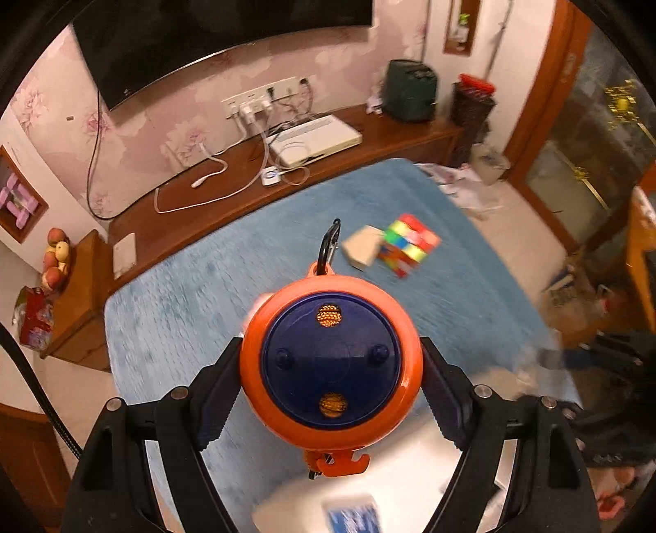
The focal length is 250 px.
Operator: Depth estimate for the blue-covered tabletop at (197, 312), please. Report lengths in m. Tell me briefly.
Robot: About 0.325 m from the camera.
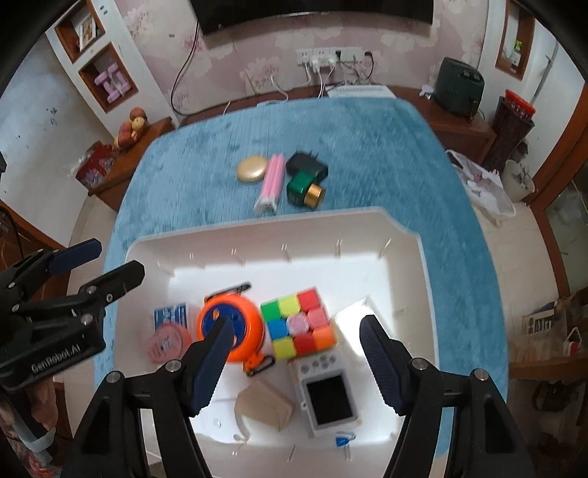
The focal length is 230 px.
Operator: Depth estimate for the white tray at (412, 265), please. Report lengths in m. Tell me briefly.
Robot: About 0.183 m from the camera.
